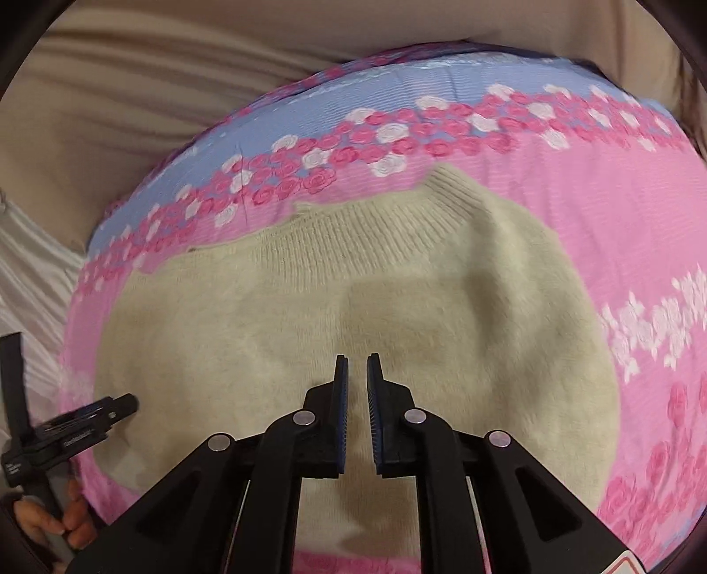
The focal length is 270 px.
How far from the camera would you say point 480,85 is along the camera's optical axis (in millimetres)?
253

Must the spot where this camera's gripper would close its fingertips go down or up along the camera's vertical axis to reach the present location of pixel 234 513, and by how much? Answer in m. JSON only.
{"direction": "down", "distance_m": 0.023}

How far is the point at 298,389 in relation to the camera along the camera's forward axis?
0.155 m

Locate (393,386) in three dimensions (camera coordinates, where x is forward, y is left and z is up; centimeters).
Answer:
(10.0, -1.5, -3.5)

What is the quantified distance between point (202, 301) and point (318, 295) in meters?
0.111

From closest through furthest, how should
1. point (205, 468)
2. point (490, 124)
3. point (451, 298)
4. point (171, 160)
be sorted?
point (205, 468) → point (451, 298) → point (490, 124) → point (171, 160)

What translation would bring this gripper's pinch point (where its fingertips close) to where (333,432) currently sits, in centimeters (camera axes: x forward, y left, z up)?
(-5.1, 0.8, -0.7)

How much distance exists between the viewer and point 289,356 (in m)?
0.166

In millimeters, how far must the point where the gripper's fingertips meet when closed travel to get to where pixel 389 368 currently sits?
25

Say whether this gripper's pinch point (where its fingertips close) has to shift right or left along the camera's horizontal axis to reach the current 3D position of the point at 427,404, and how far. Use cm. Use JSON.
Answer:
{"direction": "right", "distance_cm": 3.6}

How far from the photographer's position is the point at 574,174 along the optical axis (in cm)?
17.9

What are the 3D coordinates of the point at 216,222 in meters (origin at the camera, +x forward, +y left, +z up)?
(0.291, 0.168, 0.086)

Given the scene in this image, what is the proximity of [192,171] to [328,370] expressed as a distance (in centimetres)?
41.2

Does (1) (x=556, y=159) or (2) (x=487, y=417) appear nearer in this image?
(2) (x=487, y=417)

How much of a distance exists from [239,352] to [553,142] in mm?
353

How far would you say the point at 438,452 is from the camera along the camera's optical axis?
0.063m

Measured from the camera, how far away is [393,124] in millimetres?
264

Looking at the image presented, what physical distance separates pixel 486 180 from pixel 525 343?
0.502 ft

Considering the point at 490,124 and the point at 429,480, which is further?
the point at 490,124

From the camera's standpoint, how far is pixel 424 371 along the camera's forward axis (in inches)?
5.51

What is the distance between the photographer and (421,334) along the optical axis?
14.8 cm

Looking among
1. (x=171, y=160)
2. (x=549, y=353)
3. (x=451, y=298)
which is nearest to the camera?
(x=549, y=353)

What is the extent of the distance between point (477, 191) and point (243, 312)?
0.190 m

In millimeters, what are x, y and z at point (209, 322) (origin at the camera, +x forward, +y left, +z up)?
(197, 117, -23)

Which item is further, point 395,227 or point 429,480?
point 395,227

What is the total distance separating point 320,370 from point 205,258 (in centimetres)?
16.2

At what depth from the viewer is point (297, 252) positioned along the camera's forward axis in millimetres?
203
